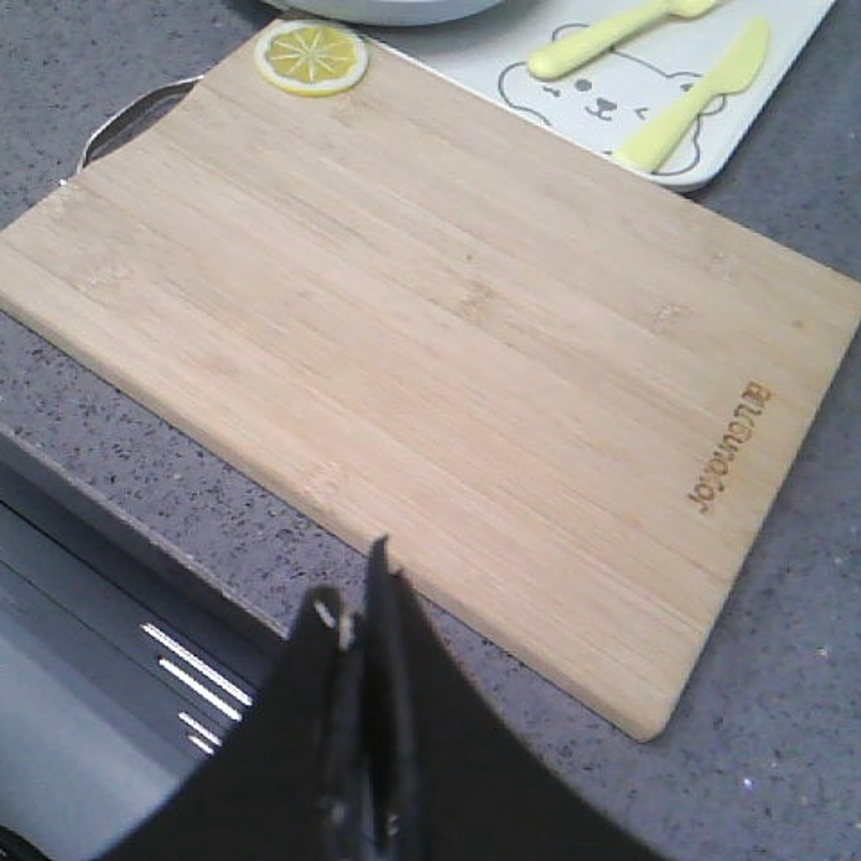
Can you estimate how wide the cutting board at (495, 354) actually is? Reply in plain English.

The cutting board at (495, 354) measures 321mm across.

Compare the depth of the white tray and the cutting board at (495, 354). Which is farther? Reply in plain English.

Seen from the camera, of the white tray and the cutting board at (495, 354) the further one is the white tray.

